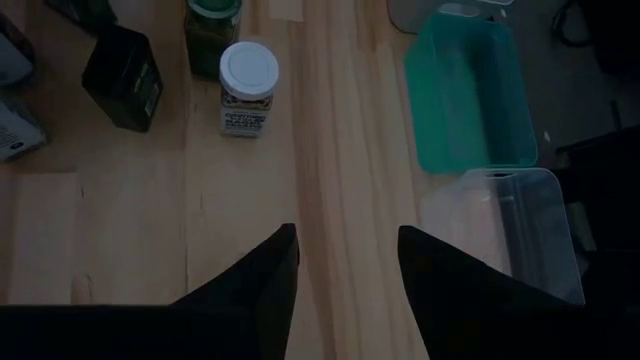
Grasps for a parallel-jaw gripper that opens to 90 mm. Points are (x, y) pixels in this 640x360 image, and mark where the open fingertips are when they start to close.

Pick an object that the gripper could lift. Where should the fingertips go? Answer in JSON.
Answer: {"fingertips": [[206, 81], [284, 90]]}

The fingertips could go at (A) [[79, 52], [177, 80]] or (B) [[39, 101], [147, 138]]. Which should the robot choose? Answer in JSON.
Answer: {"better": "A", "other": "slips"}

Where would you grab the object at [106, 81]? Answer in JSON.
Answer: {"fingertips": [[72, 60], [174, 98]]}

